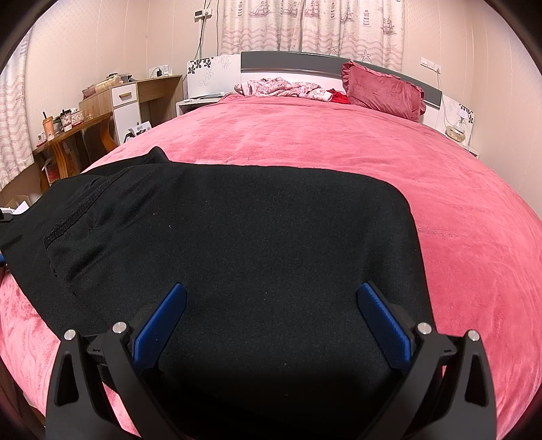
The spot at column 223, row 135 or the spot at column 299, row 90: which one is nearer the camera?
The spot at column 223, row 135 is the nearer one.
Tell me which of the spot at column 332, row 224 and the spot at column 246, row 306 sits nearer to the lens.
Going with the spot at column 246, row 306.
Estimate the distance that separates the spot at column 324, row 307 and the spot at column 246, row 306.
About 4.2 cm apart.
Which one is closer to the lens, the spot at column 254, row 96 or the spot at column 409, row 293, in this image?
The spot at column 409, row 293 sits closer.
